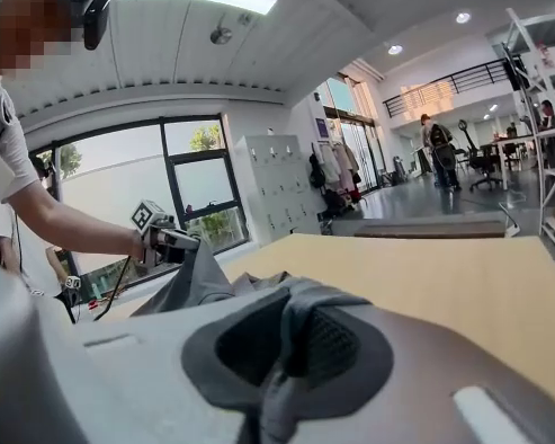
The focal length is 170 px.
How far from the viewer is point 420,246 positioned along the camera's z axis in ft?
1.285

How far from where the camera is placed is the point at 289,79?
2.351 metres

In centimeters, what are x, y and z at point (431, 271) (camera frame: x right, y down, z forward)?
(33.2, 11.6, 28.2)

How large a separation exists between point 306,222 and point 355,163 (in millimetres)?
1816

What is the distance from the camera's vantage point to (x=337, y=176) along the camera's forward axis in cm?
295.9

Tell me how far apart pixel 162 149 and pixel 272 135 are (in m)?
1.616

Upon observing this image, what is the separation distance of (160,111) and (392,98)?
7783 mm

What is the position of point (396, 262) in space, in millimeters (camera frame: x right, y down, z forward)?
(305, 109, 375)

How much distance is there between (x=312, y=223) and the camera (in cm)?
257.4

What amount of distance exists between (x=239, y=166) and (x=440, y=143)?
350.6 cm

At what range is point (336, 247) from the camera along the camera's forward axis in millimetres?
606

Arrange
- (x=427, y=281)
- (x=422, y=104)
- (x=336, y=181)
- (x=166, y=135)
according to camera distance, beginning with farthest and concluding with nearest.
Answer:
(x=422, y=104), (x=336, y=181), (x=166, y=135), (x=427, y=281)

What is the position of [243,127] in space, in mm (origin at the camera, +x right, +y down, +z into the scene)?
(-558, -1476, 2438)

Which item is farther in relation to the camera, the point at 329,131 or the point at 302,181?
the point at 329,131

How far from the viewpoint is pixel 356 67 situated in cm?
432.4

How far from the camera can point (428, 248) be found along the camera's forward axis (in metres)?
0.361

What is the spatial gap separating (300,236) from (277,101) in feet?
9.459

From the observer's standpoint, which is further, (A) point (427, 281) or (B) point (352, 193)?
(B) point (352, 193)

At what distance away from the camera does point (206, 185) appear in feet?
8.110

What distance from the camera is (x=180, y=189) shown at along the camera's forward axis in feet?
7.450

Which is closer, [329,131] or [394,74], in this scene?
[329,131]

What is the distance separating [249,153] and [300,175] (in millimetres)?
830

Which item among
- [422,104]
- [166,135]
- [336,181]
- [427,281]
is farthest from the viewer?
[422,104]
